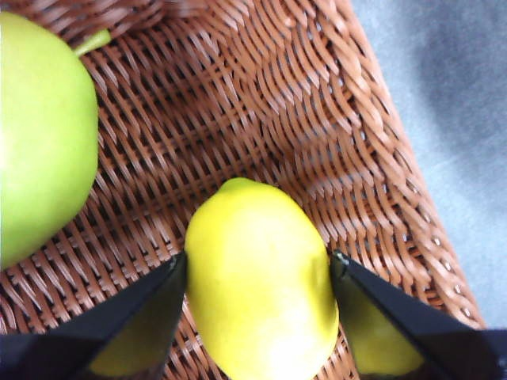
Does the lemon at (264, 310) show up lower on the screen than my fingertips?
Yes.
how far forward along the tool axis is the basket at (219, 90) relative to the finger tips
2.5in.
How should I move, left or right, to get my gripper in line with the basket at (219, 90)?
Left.
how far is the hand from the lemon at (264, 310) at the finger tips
1.0in.
